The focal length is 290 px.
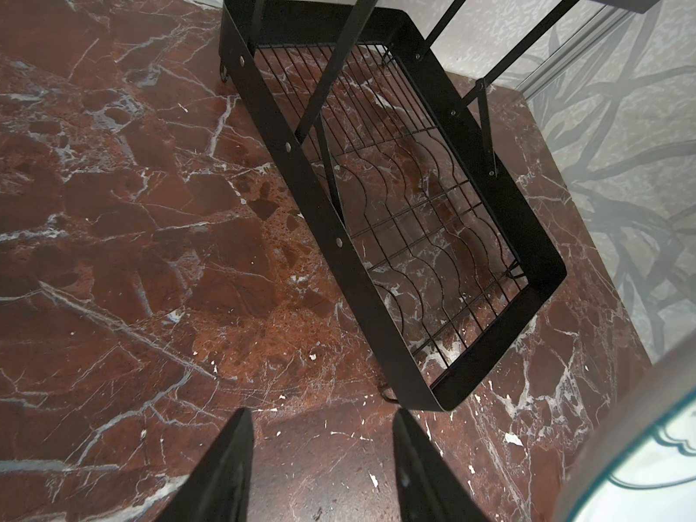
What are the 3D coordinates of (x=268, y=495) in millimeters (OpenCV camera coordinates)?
(-62, 169, 222)

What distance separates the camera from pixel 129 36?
0.945 ft

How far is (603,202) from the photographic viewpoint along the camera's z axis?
0.646 m

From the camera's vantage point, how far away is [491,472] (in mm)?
326

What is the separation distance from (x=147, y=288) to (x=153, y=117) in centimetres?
16.2

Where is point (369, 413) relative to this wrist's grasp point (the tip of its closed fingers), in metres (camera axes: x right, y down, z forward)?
(0.027, 0.086, 0.187)

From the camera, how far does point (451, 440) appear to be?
0.315 m

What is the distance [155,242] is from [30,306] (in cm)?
8.8

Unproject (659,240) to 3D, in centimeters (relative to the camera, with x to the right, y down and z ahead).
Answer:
(57.2, -3.5, 58.3)

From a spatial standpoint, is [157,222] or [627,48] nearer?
[157,222]

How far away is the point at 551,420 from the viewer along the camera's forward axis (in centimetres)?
39.6

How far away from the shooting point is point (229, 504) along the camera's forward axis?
0.072 metres

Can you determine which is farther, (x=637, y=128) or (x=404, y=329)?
(x=637, y=128)

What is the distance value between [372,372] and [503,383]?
18.8 centimetres

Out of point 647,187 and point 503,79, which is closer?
point 647,187

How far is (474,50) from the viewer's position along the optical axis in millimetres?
599

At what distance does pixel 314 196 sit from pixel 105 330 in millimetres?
190

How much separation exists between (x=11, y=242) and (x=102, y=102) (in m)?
0.140

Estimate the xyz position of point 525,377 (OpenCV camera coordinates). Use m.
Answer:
(0.228, 0.141, 0.399)

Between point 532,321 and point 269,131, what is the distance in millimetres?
429

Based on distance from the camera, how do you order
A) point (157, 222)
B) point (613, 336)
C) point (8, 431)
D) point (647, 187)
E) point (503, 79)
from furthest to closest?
1. point (503, 79)
2. point (647, 187)
3. point (613, 336)
4. point (157, 222)
5. point (8, 431)

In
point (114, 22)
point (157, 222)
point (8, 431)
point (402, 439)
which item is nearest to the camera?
point (402, 439)

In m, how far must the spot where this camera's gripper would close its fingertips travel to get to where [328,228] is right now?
0.184

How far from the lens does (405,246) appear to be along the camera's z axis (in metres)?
0.375

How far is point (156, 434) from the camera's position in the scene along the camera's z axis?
20.1 centimetres

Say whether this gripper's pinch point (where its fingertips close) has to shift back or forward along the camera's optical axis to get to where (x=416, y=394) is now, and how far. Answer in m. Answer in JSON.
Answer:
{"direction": "forward", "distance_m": 0.152}

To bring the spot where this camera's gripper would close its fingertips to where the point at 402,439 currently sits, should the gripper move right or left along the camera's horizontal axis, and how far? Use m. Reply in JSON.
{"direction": "right", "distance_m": 0.022}
